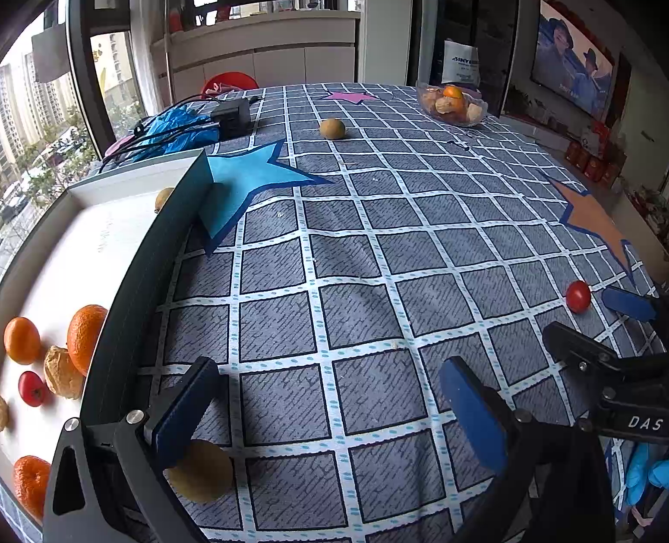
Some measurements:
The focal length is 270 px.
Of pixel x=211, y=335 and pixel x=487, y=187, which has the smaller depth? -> pixel x=211, y=335
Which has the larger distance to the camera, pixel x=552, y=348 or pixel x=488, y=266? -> pixel x=488, y=266
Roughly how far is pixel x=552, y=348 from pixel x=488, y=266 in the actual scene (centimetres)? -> 6.8
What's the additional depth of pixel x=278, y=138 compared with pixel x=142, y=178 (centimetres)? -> 7.7
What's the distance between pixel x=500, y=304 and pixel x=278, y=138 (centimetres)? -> 27.1
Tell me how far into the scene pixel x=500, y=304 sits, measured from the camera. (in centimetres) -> 13.4
